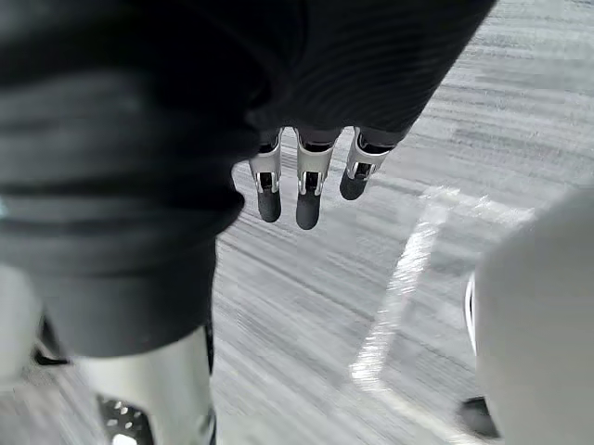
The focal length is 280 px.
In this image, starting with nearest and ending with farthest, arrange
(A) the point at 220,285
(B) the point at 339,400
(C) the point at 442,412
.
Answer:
1. (C) the point at 442,412
2. (B) the point at 339,400
3. (A) the point at 220,285

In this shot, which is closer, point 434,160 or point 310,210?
point 310,210

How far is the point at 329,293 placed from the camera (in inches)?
26.77

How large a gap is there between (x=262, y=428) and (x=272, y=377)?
0.523 feet

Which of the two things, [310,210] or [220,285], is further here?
[220,285]

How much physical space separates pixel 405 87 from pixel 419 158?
57.5 centimetres

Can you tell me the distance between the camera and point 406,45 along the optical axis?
6.0 centimetres

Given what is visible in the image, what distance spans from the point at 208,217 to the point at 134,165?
0.015 metres

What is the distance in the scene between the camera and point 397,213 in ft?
1.975

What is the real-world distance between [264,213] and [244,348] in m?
0.724

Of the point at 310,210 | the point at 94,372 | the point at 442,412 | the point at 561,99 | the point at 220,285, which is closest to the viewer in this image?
the point at 94,372

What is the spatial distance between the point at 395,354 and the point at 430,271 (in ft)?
0.638

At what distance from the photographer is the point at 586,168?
0.453 m

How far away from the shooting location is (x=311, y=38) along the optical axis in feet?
0.182

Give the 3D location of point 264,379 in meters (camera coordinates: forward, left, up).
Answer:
(0.774, 0.069, -0.400)

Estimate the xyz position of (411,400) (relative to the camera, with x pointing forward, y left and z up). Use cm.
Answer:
(57.8, -25.5, -34.2)

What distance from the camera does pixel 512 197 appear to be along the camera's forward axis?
503 millimetres

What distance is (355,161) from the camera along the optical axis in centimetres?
14.4

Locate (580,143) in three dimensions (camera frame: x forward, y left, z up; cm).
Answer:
(45.8, -49.5, 15.8)

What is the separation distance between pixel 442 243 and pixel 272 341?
0.492 meters

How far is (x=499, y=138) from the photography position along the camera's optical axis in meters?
0.513

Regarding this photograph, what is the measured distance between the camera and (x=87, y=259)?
4.5 centimetres
